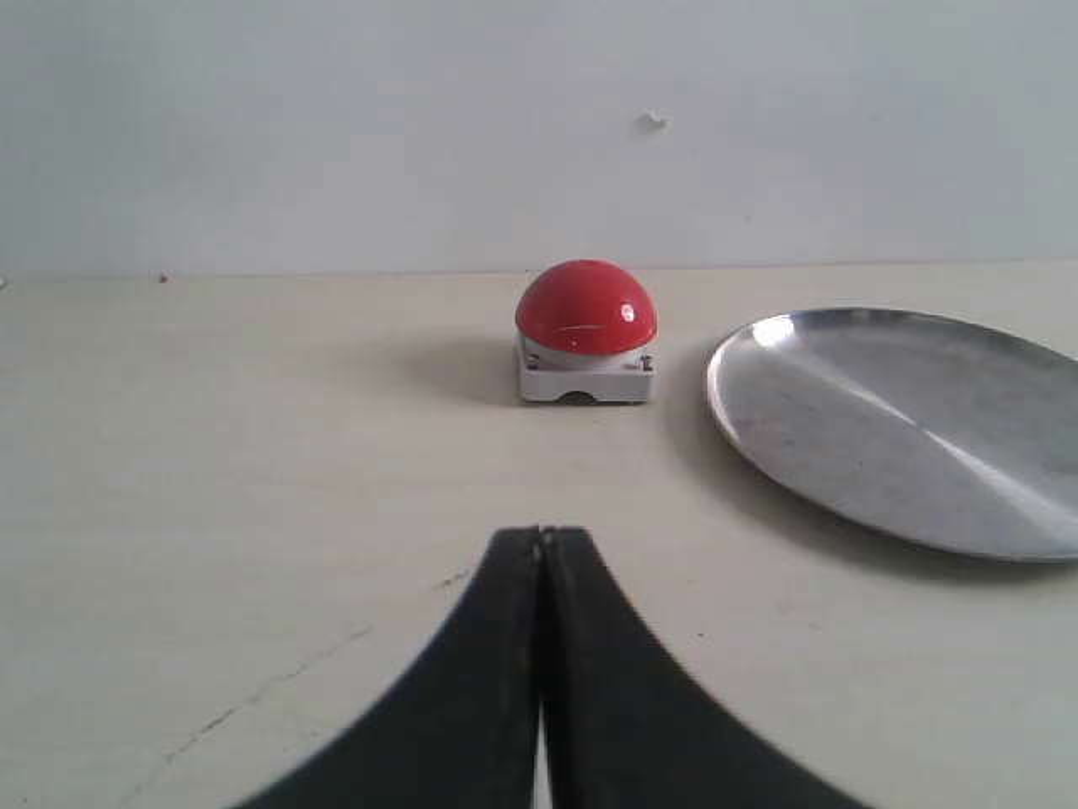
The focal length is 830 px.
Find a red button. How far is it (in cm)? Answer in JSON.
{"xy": [585, 307], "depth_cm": 51.9}
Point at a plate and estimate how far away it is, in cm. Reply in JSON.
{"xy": [927, 428], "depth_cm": 51.1}
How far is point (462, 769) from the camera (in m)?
0.06
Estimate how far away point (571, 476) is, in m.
0.47
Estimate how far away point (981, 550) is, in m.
0.41
